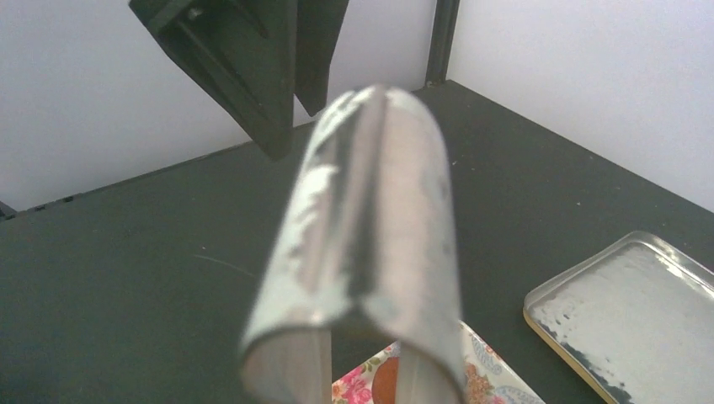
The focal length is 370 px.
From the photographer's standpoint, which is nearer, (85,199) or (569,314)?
(569,314)

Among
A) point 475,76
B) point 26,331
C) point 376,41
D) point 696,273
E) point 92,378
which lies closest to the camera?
point 92,378

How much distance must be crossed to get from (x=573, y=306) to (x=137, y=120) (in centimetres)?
54.3

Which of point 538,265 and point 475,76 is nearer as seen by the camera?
point 538,265

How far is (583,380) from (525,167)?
11.01 inches

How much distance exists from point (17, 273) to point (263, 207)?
0.785 ft

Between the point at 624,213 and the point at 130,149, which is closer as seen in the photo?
the point at 624,213

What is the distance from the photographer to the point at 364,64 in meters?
0.628

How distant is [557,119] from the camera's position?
0.563m

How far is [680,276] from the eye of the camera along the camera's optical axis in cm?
34.6

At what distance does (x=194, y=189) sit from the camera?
442mm

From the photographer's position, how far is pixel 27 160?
0.434m

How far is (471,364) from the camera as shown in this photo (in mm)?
278

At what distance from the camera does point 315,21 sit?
20.2 cm

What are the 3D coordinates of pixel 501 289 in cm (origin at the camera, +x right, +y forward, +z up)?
(13.8, 33.7, -8.1)

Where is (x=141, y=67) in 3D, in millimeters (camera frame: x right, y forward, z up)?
(-262, 448, 168)

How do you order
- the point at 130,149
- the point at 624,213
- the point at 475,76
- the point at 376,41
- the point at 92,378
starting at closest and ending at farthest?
the point at 92,378 → the point at 624,213 → the point at 130,149 → the point at 376,41 → the point at 475,76

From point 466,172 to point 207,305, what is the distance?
34.0 cm

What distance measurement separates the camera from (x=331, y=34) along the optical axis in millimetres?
210

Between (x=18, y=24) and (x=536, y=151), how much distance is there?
24.64 inches

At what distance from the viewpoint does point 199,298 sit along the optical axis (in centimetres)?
32.8

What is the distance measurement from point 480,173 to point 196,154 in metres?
0.407

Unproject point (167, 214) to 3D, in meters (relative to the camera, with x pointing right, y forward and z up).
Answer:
(-0.209, 0.409, -0.013)
